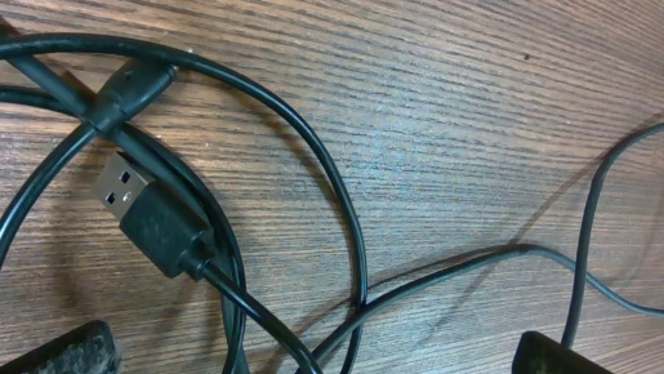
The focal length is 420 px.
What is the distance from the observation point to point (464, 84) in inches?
5.88

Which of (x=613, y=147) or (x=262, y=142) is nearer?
(x=262, y=142)

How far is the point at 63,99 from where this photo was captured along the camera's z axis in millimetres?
89

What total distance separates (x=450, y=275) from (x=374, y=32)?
0.317 ft

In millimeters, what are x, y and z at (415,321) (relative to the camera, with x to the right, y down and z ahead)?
(34, 55, 169)

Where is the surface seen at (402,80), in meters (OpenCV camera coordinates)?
(0.023, -0.034, 0.136)

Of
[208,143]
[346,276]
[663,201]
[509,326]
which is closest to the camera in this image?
[208,143]

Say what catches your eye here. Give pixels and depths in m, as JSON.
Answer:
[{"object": "USB plug", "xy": [119, 190], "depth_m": 0.097}]

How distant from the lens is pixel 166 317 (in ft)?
0.382

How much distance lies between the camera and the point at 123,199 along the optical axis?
9.7 centimetres

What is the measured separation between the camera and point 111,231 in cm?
10.3

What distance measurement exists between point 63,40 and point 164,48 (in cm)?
2.0

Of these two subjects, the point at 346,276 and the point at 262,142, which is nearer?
the point at 262,142

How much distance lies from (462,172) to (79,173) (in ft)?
0.414

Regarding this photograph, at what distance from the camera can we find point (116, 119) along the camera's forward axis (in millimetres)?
91

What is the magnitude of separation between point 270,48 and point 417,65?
0.051m

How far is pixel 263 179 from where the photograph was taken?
0.395 feet

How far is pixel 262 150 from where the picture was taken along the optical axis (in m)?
0.118
